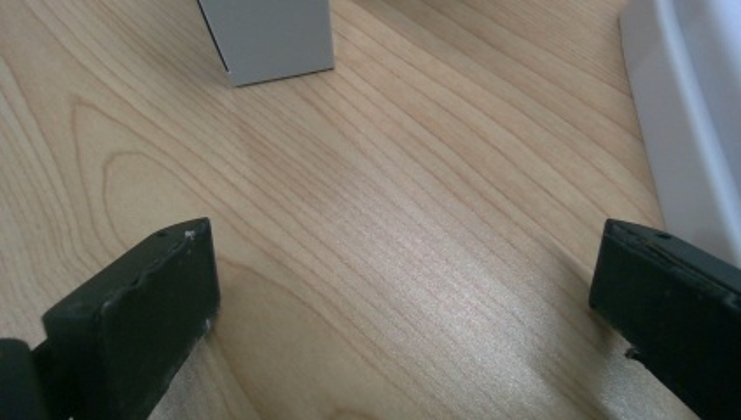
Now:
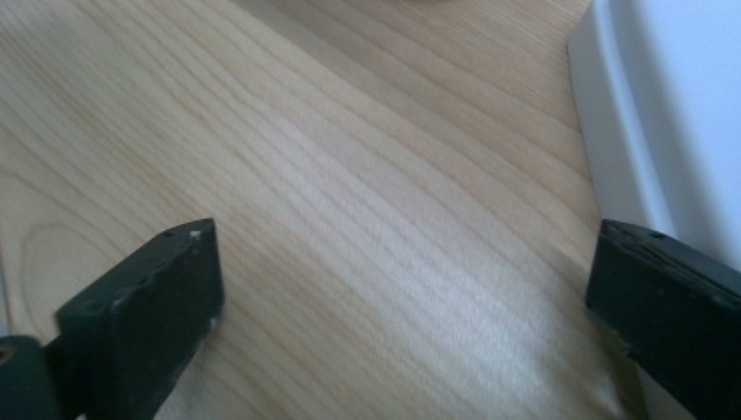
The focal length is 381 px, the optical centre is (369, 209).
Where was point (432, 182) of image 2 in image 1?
[491, 135]
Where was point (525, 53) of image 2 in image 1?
[578, 24]
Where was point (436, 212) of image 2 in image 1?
[495, 161]
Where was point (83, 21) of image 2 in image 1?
out of view
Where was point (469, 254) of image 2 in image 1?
[528, 200]
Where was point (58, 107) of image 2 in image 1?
[128, 48]
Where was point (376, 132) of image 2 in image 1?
[437, 87]
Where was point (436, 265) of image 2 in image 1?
[496, 207]
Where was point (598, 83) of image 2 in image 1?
[655, 49]
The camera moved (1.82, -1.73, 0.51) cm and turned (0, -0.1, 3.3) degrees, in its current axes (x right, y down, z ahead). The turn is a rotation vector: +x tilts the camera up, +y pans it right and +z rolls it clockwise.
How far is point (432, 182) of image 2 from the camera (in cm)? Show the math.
Same point in image 1: (491, 135)
Lens distortion: small
Corrected for the turn = (491, 135) rotated by (0, 0.1, -3.3) degrees = (487, 128)
Disparity in x = 487 - 432 = 55 px
Pixels from centre = 487 - 369 = 118 px
Depth = (focal length · move right - pixels from centre · move ahead) / disparity = (381 · 1.82 - 118 · 0.51) / 55 = (693.42 - 60.18) / 55 = 633.24 / 55 = 11.5 cm
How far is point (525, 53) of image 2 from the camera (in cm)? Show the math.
Same point in image 1: (578, 24)
Lens distortion: small
Corrected for the turn = (578, 24) rotated by (0, 0.1, -3.3) degrees = (568, 12)
Disparity in x = 568 - 525 = 43 px
Pixels from centre = 568 - 369 = 199 px
Depth = (focal length · move right - pixels from centre · move ahead) / disparity = (381 · 1.82 - 199 · 0.51) / 43 = (693.42 - 101.49) / 43 = 591.93 / 43 = 13.8 cm
